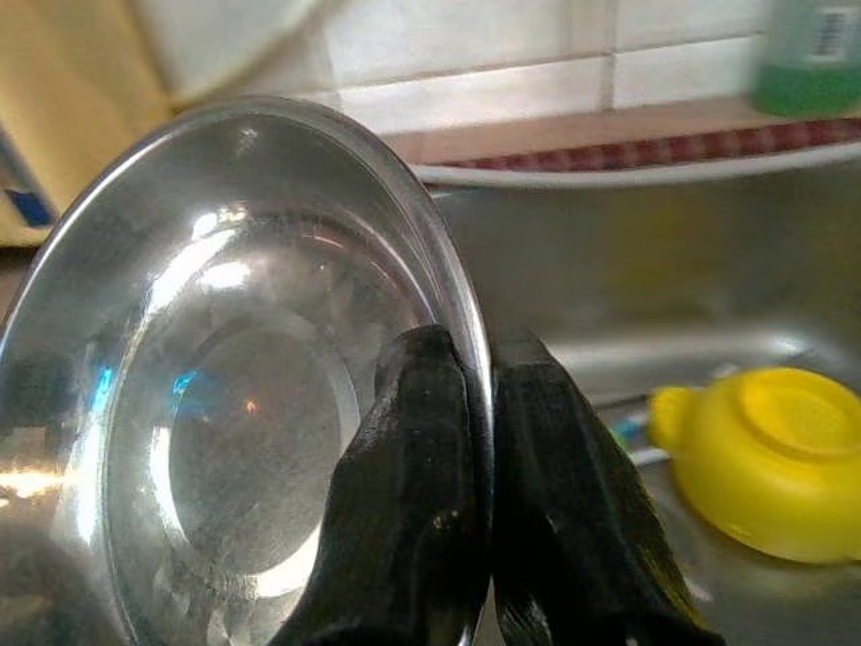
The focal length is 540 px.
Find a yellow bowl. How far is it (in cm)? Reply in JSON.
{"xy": [763, 444], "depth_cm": 27.5}
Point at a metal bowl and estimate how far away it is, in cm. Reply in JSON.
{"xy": [210, 306], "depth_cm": 16.1}
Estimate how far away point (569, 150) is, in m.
0.34
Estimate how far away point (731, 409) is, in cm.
29.8
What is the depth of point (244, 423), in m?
0.14
